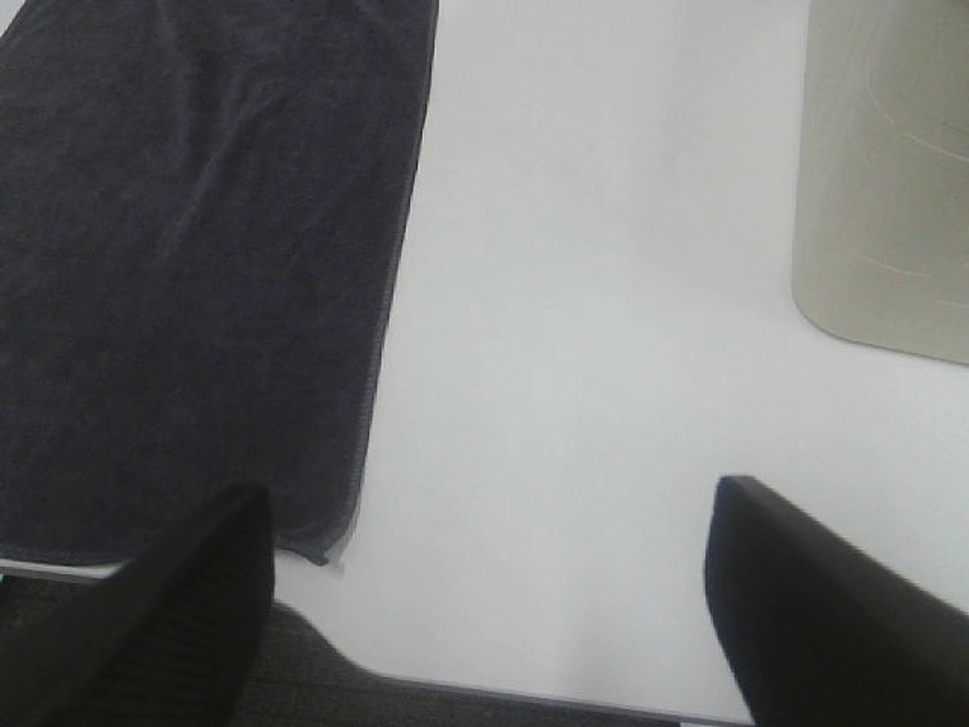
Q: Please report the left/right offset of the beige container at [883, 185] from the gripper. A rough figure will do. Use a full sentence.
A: The left/right displacement of the beige container relative to the tool tip is 15 centimetres to the right.
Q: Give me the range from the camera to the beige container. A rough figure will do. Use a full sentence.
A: The distance between the camera and the beige container comes out to 29 centimetres.
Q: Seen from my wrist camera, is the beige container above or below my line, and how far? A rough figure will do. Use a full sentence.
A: In the tool frame, the up-or-down offset from the tool line to the beige container is 2 centimetres up.
